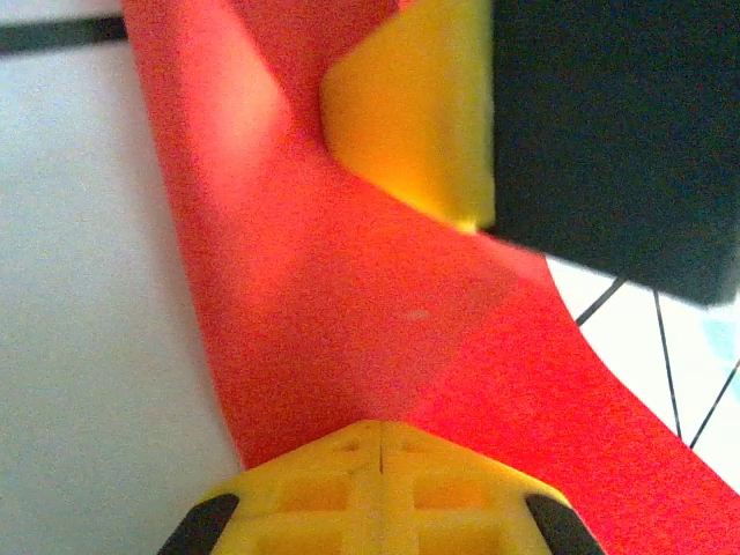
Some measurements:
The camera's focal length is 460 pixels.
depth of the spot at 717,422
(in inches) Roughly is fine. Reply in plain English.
Measured from the camera, the spot at 717,422 is 9 in away.
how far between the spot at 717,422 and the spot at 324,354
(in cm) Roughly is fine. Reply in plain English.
In the real scene, the spot at 717,422 and the spot at 324,354 are separated by 24 cm, point to point.
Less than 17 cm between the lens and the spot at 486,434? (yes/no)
Yes
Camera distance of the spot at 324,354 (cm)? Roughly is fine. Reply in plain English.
The depth of the spot at 324,354 is 9 cm.
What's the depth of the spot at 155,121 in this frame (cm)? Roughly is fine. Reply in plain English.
Looking through the camera, the spot at 155,121 is about 7 cm away.
